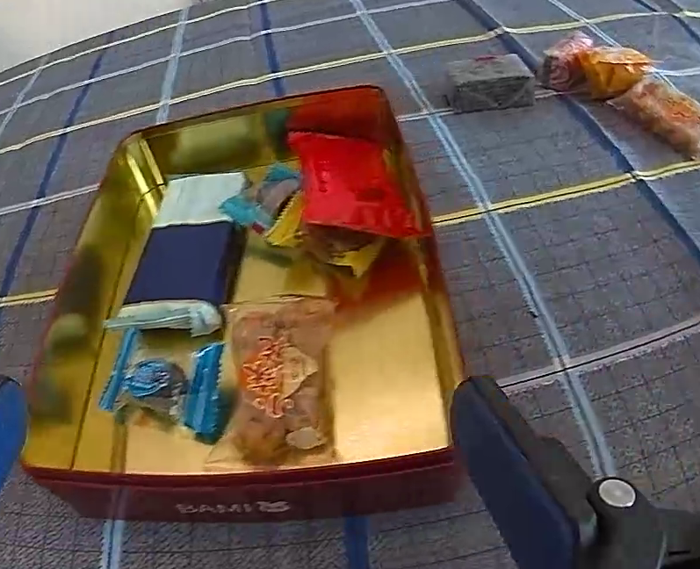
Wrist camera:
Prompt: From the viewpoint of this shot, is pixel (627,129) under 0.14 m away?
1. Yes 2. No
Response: 2. No

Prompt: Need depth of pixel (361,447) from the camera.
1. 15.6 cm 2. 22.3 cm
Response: 2. 22.3 cm

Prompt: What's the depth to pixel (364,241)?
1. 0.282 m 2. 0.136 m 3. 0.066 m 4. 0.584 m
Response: 1. 0.282 m

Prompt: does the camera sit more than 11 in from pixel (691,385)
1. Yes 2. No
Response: 2. No

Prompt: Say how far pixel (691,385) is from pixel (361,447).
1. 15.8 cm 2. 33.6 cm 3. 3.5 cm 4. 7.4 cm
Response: 1. 15.8 cm

